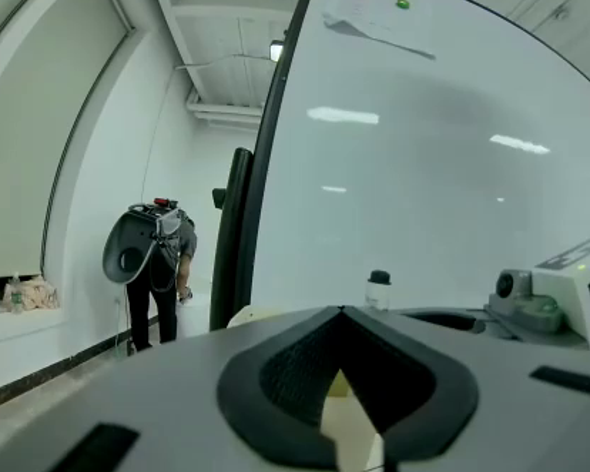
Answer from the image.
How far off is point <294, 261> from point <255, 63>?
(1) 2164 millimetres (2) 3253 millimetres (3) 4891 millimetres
(1) 2164 millimetres
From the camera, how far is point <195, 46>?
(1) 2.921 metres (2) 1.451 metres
(2) 1.451 metres
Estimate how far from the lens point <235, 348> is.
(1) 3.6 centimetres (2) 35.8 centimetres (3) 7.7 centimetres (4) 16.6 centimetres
(3) 7.7 centimetres
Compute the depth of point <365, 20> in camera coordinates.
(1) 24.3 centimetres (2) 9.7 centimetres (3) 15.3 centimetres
(1) 24.3 centimetres
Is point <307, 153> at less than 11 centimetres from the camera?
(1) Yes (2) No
(2) No
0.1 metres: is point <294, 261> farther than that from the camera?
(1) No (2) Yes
(2) Yes
